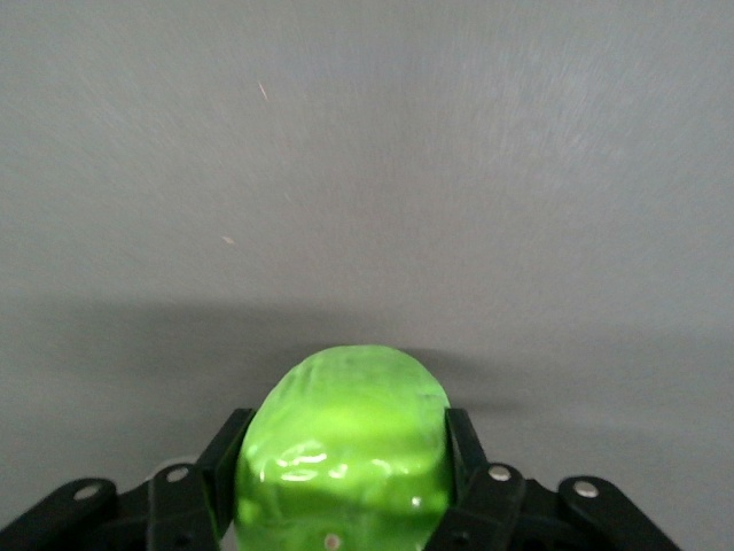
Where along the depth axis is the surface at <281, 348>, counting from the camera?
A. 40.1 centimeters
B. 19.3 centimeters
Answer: B
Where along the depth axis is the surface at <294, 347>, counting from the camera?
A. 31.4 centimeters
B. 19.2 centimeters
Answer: B
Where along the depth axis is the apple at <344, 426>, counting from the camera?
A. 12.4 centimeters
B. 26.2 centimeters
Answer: A
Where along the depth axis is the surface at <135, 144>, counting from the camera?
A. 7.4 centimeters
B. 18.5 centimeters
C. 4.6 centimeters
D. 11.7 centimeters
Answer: B
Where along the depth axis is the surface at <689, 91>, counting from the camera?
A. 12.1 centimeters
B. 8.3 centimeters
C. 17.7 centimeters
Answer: C
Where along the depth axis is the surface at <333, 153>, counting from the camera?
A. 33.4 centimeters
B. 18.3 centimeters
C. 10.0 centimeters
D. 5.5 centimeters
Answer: B
